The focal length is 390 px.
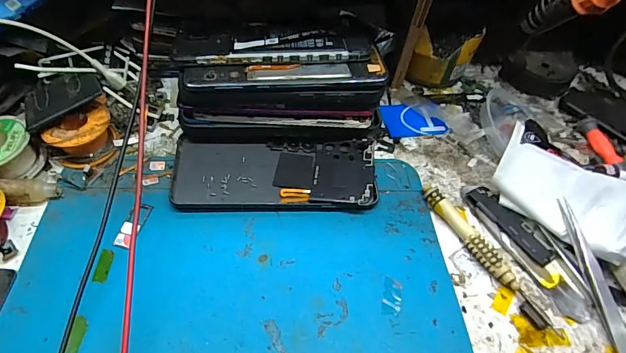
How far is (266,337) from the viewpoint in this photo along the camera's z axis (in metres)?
0.24

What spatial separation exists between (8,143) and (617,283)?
45.7 centimetres

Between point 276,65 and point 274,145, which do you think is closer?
point 276,65

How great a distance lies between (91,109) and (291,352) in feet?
0.81

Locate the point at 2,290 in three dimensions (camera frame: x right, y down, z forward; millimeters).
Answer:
(-206, 76, 240)

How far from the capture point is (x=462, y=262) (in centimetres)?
29.4

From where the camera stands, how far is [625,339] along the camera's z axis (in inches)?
10.49

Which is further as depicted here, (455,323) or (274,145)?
(274,145)

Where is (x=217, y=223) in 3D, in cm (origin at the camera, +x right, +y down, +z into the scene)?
(-7.4, 3.6, 29.0)

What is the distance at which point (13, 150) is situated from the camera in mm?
277

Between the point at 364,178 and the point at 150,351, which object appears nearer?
the point at 150,351

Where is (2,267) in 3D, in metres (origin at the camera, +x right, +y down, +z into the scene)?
(-0.216, 0.063, 0.251)

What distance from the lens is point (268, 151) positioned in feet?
1.09

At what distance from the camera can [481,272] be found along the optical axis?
291 millimetres

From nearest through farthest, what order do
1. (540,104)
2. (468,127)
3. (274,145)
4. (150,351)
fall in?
(150,351), (274,145), (468,127), (540,104)

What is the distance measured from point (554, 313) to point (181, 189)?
0.28m

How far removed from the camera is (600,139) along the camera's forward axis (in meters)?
0.38

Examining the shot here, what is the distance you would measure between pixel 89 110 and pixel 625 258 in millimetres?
409

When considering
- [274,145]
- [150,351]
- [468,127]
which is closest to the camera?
[150,351]

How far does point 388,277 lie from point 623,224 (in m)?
0.16

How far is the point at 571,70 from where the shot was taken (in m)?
0.42

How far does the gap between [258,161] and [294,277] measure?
0.10 meters

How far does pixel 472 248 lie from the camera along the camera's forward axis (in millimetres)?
296
